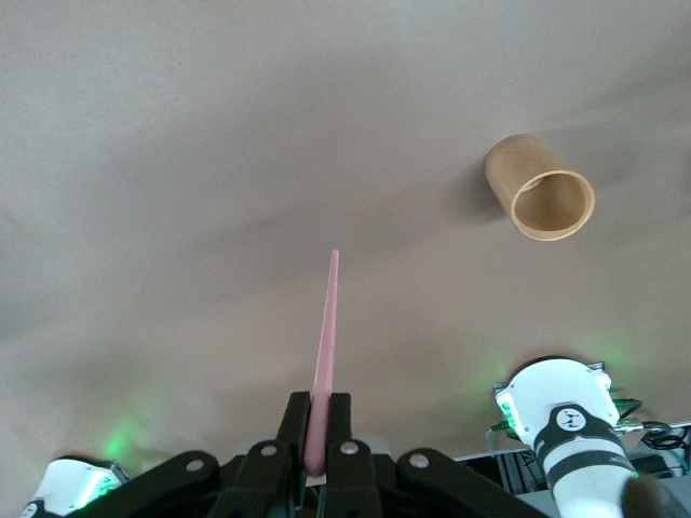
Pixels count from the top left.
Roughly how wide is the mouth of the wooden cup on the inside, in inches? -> 2.9 inches
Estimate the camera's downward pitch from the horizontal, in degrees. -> 58 deg
